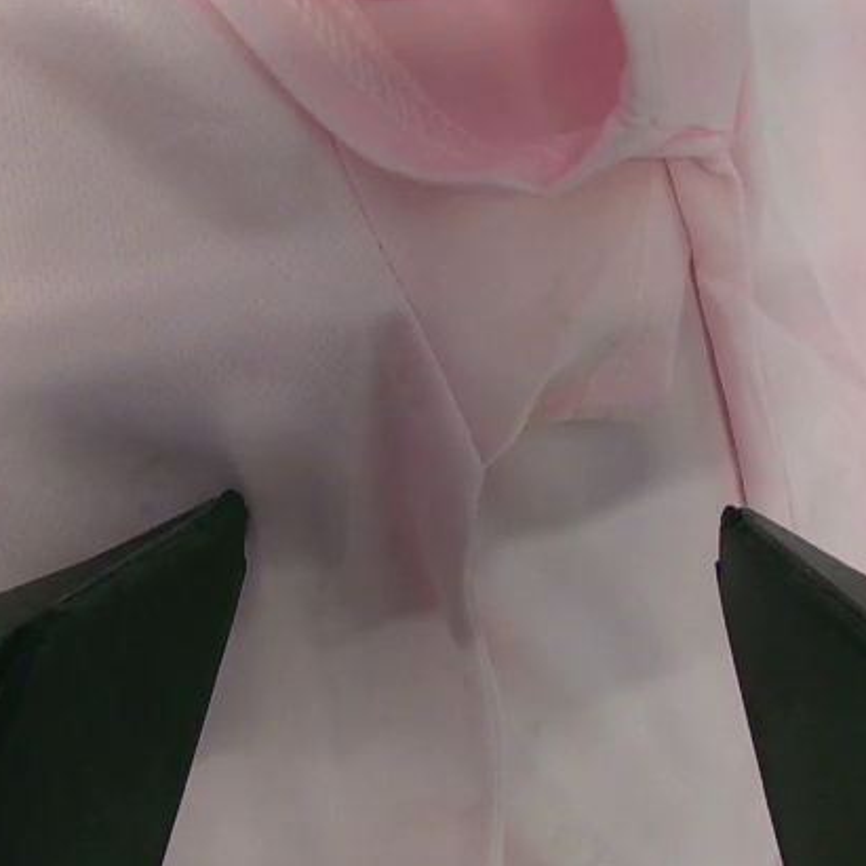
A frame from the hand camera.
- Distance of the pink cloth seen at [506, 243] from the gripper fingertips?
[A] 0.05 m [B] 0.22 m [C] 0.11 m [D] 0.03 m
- [A]
